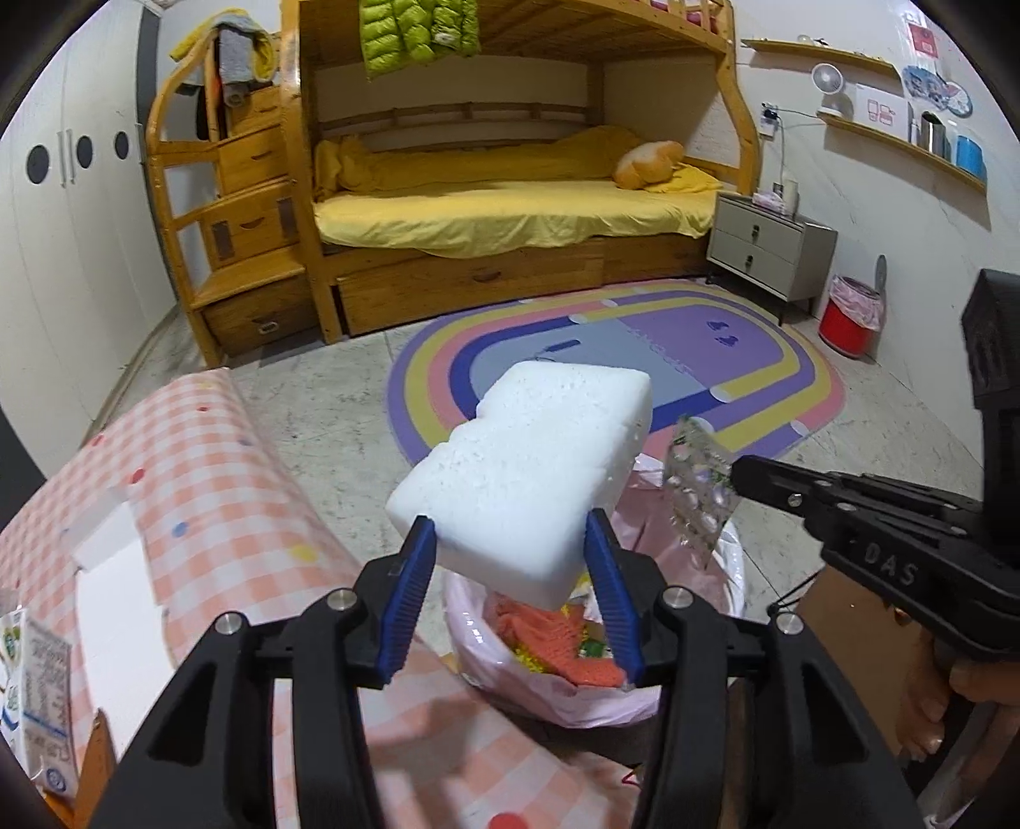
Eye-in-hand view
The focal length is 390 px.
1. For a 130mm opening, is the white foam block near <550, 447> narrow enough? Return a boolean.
true
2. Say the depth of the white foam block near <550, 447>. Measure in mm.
132mm
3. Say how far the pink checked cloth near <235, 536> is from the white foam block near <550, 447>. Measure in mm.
169mm
